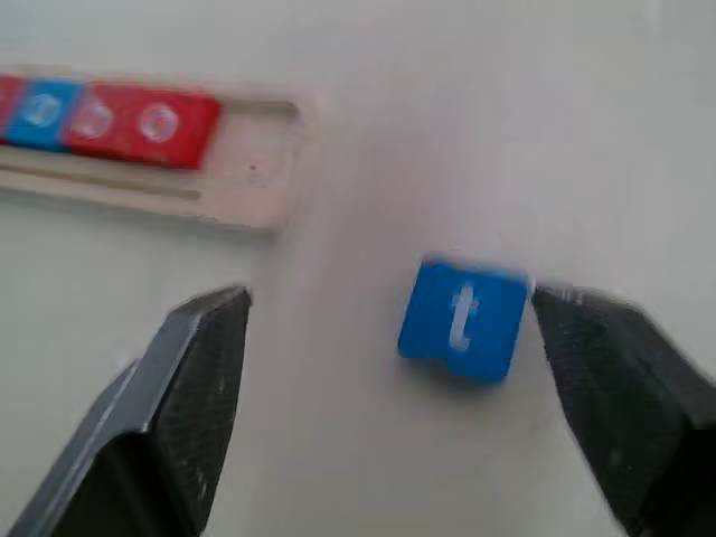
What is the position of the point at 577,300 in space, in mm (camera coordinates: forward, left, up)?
(83, -43, -6)

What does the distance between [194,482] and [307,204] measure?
0.379 feet

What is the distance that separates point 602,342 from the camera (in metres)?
0.073

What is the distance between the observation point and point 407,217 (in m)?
0.157

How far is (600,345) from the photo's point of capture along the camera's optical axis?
0.074 meters

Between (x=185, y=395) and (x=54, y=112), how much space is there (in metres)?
0.180

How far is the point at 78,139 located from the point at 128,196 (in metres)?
0.030

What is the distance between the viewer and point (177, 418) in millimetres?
62

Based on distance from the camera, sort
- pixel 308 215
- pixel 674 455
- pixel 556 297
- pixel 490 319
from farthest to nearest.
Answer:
pixel 308 215 > pixel 490 319 > pixel 556 297 > pixel 674 455

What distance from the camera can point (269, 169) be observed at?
0.173m

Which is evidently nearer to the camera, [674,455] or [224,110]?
[674,455]

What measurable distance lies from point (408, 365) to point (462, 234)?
0.048 meters

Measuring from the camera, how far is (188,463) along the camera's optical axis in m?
0.065

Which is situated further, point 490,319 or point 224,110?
point 224,110

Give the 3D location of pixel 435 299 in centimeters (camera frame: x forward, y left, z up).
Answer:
(13.2, -2.5, -0.9)

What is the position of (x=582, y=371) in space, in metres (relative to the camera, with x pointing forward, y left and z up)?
(0.080, -0.042, -0.019)

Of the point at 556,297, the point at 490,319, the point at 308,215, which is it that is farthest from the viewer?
the point at 308,215

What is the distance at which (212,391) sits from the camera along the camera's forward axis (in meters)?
0.075

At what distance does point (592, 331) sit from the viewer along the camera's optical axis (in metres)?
0.076

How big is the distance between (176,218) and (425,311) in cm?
10.9

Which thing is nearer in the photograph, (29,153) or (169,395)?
(169,395)

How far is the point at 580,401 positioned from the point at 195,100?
17.3cm

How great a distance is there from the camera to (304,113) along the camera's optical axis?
17.9 cm
